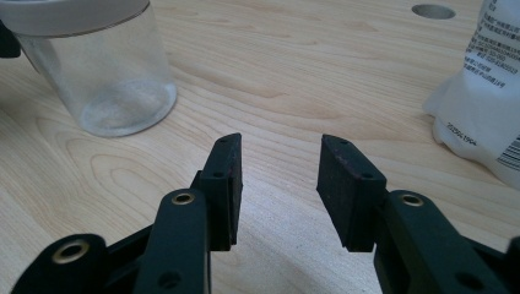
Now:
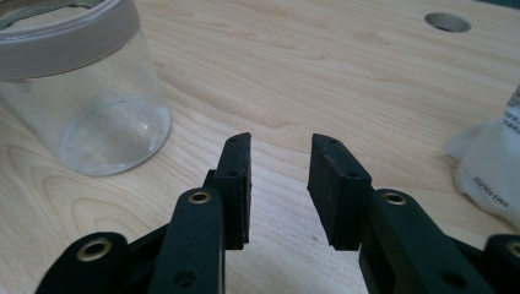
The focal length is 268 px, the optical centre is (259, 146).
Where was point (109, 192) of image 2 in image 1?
[122, 149]
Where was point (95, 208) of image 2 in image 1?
[110, 161]
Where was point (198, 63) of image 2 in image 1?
[201, 51]
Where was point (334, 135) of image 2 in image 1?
[323, 102]
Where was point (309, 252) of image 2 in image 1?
[298, 190]
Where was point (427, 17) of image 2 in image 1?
[414, 8]
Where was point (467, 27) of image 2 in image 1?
[452, 14]
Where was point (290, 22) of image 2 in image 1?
[285, 16]
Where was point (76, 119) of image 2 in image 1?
[96, 78]
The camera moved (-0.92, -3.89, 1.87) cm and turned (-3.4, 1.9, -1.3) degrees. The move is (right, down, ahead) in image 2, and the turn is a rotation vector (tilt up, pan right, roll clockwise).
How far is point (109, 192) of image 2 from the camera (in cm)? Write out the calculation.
Same point in image 1: (122, 149)
Lens distortion: small
Corrected for the turn = (122, 149) rotated by (3.4, -1.9, 1.3) degrees = (111, 130)
Parallax in y = 130 - 192 = -62 px
Pixels from centre = 130 - 146 = -16 px
Depth = (focal length · move down - pixels from centre · move ahead) / parallax = (268 · (-3.89) - (-16) · 1.87) / (-62) = (-1042.52 - (-29.92)) / (-62) = -1012.6 / (-62) = 16.3 cm
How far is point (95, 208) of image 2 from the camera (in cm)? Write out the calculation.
Same point in image 1: (110, 161)
Lens distortion: small
Corrected for the turn = (110, 161) rotated by (3.4, -1.9, 1.3) degrees = (98, 142)
Parallax in y = 142 - 208 = -66 px
Pixels from centre = 142 - 146 = -4 px
Depth = (focal length · move down - pixels from centre · move ahead) / parallax = (268 · (-3.89) - (-4) · 1.87) / (-66) = (-1042.52 - (-7.48)) / (-66) = -1035.04 / (-66) = 15.7 cm
